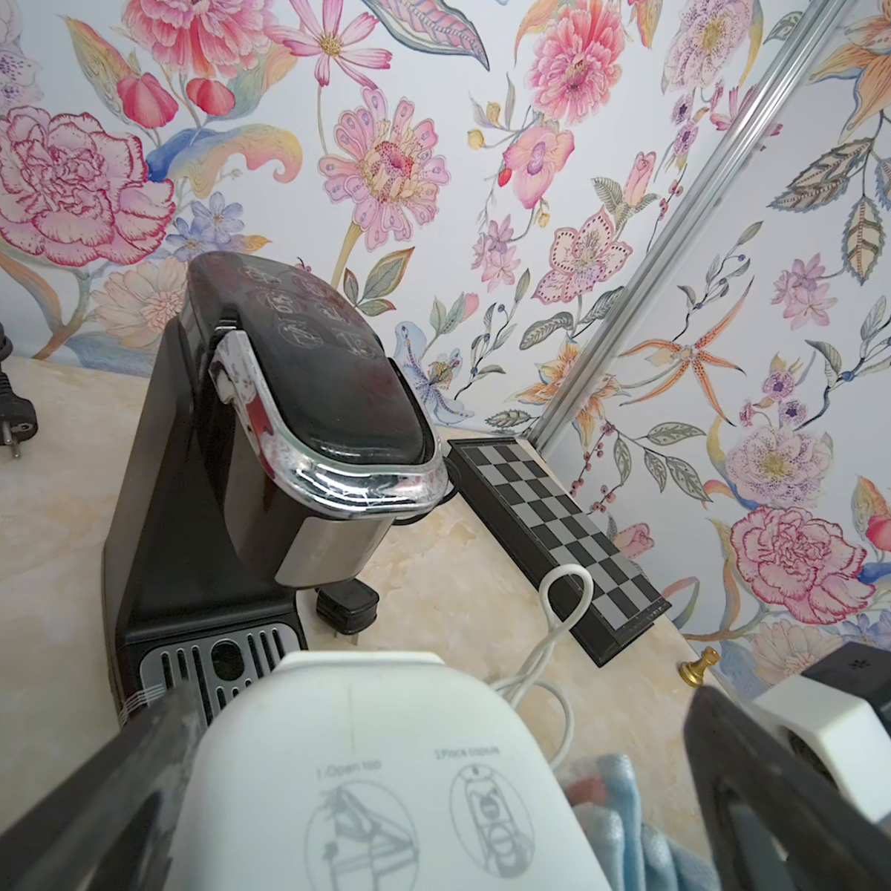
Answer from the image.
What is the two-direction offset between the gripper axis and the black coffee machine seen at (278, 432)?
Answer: The end effector points straight at the black coffee machine seen at (278, 432) after shifting 65 mm left and 1 mm up.
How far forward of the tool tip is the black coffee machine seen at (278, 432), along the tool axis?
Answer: Moving straight along its axis, the tool tip reaches the level of the black coffee machine seen at (278, 432) after 112 mm.
